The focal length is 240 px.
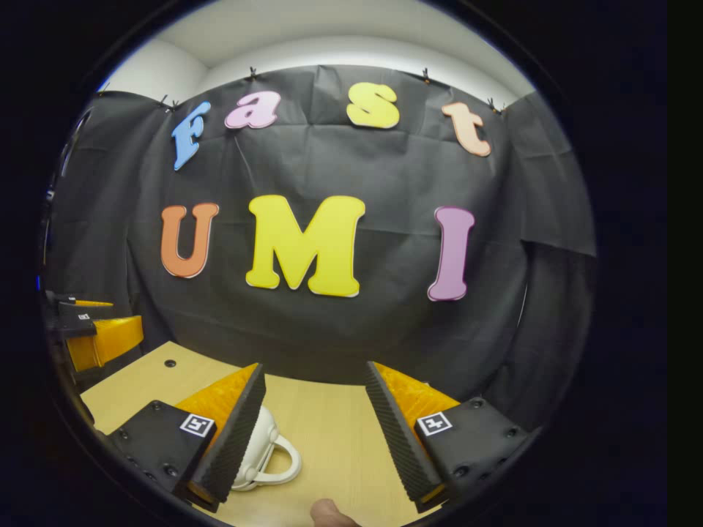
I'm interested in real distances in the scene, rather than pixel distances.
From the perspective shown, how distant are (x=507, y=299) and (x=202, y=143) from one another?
152.0 centimetres

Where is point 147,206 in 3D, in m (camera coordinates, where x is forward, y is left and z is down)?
(0.741, 0.965, -0.331)

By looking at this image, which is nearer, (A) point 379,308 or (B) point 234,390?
(B) point 234,390

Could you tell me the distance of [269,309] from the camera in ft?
2.321

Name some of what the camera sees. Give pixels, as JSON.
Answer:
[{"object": "suitcase", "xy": [262, 439]}]

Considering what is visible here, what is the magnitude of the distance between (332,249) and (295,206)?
7.74 inches

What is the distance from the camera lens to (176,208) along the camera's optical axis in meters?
0.737

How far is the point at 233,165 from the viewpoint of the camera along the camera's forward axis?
2.330ft

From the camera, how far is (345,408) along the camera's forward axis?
61.8cm

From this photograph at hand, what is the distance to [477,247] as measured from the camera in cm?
73.2

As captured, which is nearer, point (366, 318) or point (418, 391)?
point (418, 391)

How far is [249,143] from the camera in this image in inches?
26.88

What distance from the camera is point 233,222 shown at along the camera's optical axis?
721mm

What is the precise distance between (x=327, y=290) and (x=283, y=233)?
245 mm

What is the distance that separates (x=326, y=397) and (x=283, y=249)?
598 millimetres

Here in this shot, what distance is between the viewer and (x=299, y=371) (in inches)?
28.93

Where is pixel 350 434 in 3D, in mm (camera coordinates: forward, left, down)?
(485, -22, 556)
